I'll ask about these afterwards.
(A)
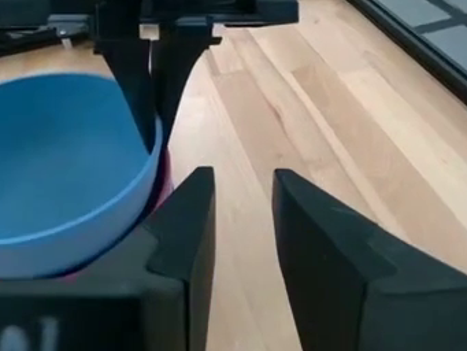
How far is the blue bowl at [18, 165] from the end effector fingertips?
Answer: 25.3cm
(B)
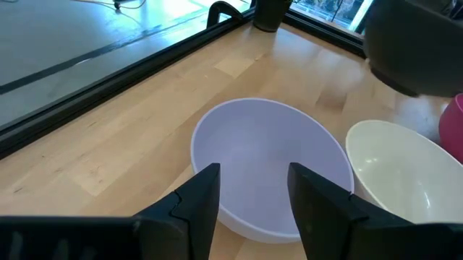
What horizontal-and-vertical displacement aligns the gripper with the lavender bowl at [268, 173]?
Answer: Right by 3.1cm; down by 9.0cm
